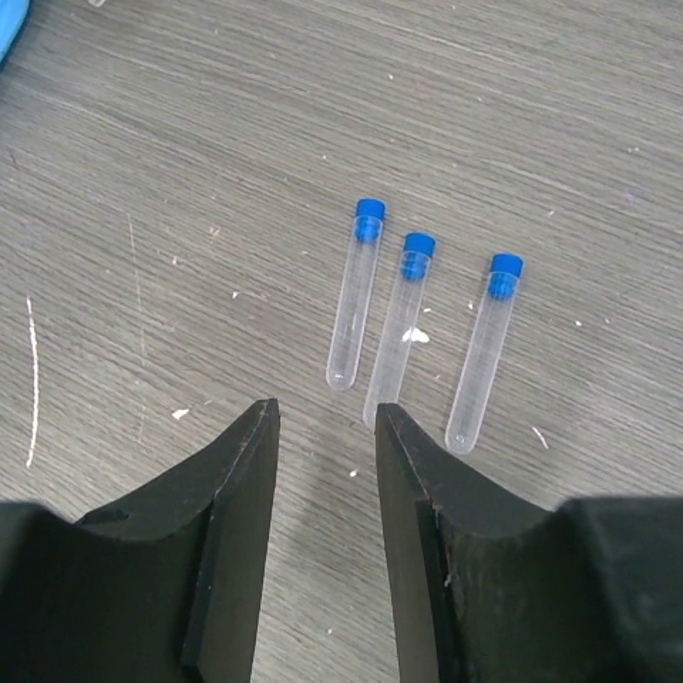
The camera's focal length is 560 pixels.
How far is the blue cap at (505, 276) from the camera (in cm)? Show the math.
Real size ≈ 1.9 cm
Endpoints: (502, 300), (508, 253)
Size in the image = √((508 - 502)² + (300 - 253)²) = 47 px
Distance = focal length × real size / size in the image = 560 × 1.9 / 47 = 22.6 cm
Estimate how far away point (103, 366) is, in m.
0.252
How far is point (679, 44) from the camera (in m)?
0.257
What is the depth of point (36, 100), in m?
0.291
